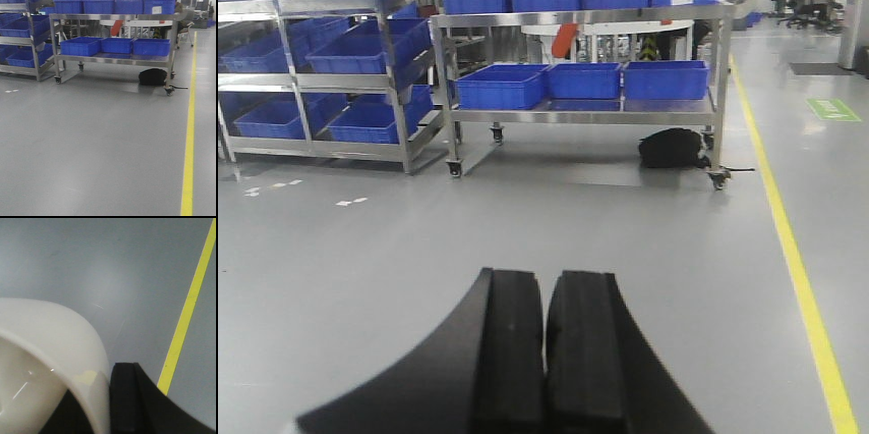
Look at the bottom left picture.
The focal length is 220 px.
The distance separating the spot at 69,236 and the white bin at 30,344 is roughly 1.654 m.
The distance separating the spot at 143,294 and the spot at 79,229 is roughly 0.717 m.
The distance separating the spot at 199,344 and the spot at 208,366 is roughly 0.120 m.
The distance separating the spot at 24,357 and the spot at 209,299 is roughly 1.287 m.
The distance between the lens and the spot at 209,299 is 1.260 m.
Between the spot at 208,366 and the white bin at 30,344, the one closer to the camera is the white bin at 30,344.
